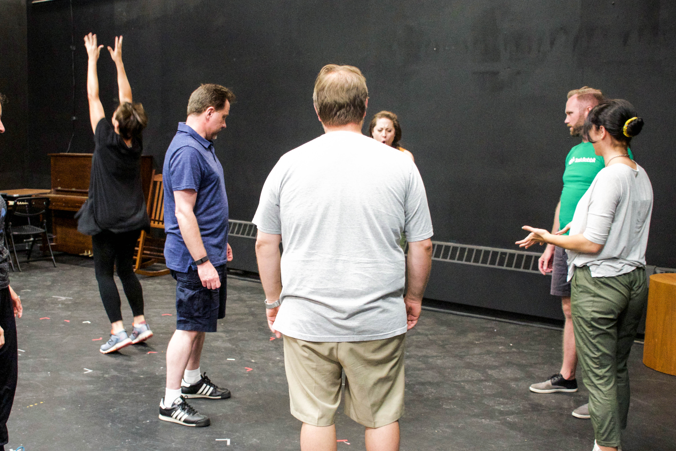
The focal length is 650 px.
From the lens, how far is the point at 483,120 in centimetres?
549

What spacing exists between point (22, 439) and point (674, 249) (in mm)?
4469

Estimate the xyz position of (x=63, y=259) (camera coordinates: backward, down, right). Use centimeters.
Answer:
(-720, 39, -313)

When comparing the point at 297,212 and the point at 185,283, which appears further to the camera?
the point at 185,283

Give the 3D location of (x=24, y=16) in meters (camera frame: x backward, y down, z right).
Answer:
(-8.41, -2.78, -4.17)

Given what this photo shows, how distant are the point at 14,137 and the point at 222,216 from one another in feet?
21.9

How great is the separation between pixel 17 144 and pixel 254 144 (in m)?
3.82

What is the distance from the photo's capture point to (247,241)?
6.70 metres

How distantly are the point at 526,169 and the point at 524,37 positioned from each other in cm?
105

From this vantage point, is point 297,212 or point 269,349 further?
point 269,349

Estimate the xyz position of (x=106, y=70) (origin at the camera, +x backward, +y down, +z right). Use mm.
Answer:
(-7907, -1929, -2875)

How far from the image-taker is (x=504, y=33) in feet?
17.6

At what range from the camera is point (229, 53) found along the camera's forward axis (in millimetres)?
6901

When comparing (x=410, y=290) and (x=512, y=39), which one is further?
(x=512, y=39)

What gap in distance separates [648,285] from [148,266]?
535 cm

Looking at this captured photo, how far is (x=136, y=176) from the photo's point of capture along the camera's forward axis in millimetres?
3929

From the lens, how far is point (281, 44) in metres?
6.55

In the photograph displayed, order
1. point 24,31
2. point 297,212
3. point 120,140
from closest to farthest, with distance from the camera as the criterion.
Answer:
1. point 297,212
2. point 120,140
3. point 24,31

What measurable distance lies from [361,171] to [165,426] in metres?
1.79

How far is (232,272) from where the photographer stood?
22.4 feet

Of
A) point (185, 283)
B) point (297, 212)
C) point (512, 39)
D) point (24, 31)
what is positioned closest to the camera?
point (297, 212)

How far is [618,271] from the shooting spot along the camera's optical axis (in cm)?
257

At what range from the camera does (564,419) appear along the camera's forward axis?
10.7 feet
